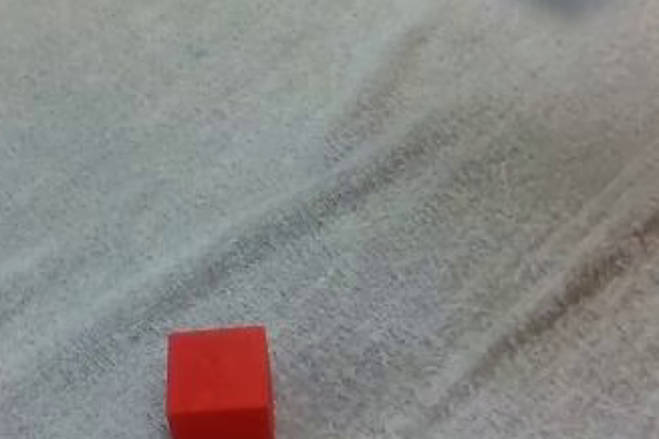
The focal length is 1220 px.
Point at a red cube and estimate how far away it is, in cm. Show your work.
Pixel: (216, 367)
Endpoints: (168, 400), (271, 393)
Apparent size = √((271 - 168)² + (400 - 393)²) = 103 px
Real size ≈ 3.9 cm
Depth = focal length × real size / apparent size = 1220 × 3.9 / 103 = 46.2 cm
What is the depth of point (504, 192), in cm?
58.4
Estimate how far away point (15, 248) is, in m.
0.584
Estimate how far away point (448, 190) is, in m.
0.588
